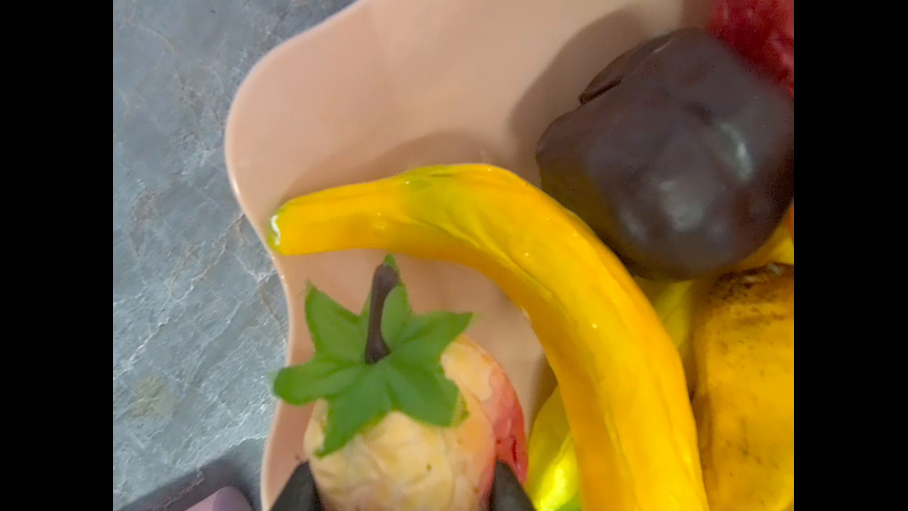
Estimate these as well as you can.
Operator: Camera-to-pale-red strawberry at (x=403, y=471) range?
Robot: 7.5 cm
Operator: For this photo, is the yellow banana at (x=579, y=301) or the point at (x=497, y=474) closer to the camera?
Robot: the point at (x=497, y=474)
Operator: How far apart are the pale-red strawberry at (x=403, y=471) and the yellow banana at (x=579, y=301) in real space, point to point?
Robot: 5.7 cm
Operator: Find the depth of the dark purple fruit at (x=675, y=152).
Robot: 11.1 cm
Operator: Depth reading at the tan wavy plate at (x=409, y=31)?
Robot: 11.7 cm
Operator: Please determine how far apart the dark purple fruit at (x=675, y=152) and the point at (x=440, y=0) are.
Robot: 7.0 cm
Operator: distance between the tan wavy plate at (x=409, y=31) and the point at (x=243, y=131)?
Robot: 5.2 cm
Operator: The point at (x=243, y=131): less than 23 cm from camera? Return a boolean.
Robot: true
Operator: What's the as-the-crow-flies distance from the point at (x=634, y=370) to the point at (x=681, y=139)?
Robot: 5.2 cm
